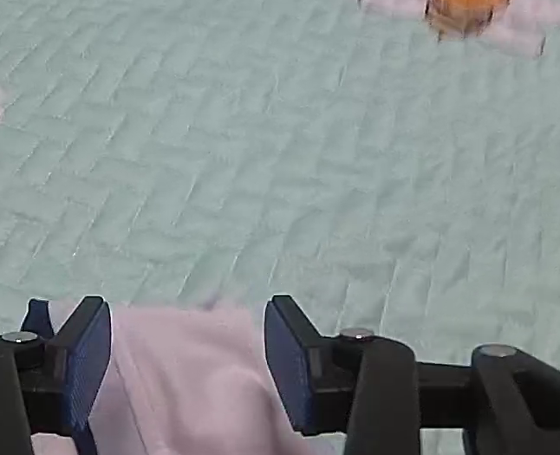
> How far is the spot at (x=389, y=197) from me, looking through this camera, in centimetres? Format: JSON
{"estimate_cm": 26.6}
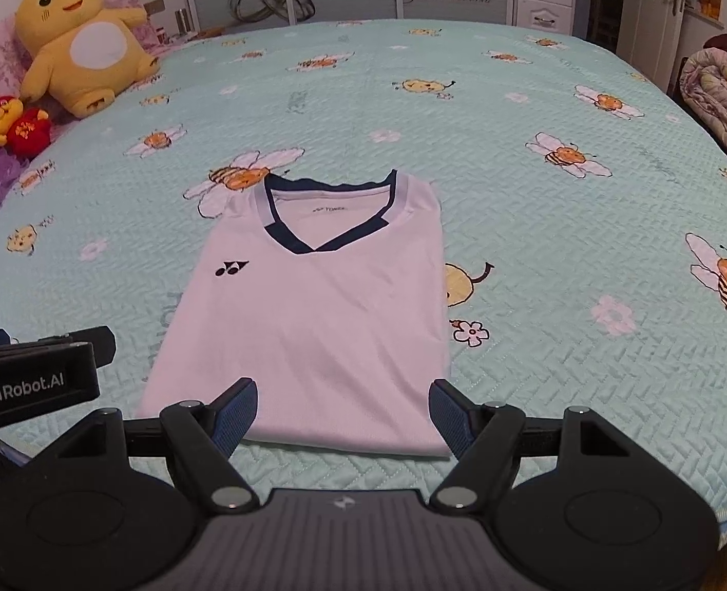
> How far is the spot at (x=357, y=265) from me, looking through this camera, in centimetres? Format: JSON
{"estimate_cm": 38.0}
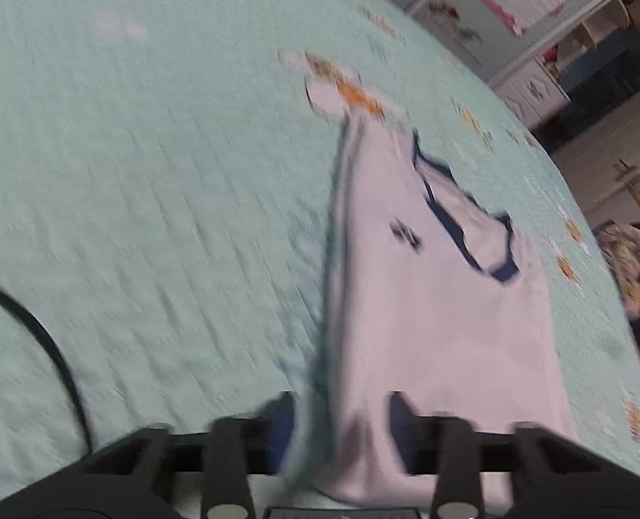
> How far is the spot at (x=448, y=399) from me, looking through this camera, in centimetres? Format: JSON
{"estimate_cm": 19.0}
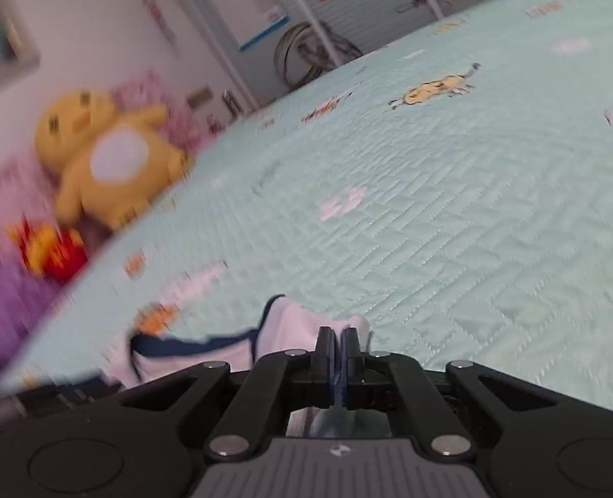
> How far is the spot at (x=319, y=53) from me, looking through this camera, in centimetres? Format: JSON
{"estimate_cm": 206.2}
